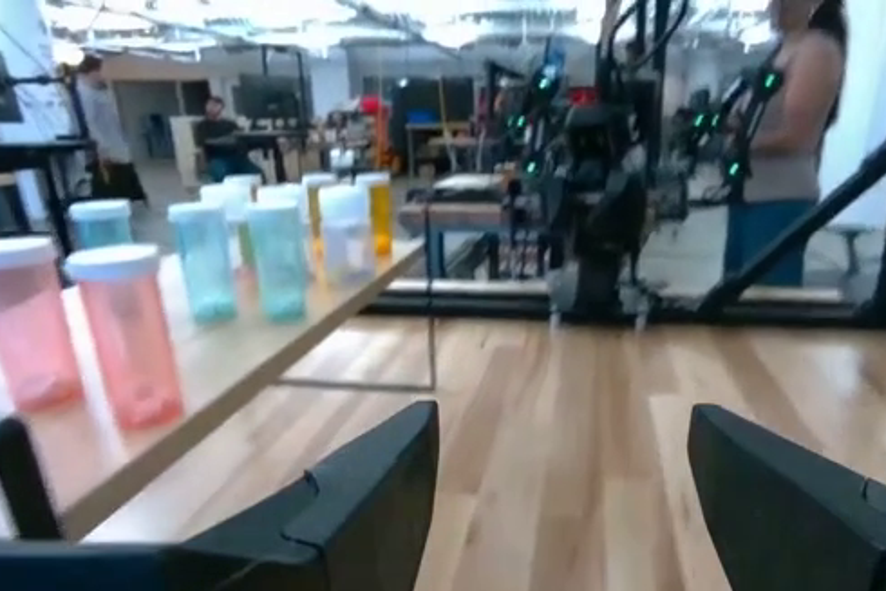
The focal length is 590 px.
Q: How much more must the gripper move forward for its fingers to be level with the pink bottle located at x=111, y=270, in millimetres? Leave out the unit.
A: 96
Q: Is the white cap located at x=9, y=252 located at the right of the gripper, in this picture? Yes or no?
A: no
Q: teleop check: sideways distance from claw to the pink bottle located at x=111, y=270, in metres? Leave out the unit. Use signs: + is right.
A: -0.151
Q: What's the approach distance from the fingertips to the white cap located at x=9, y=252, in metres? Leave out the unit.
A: 0.107
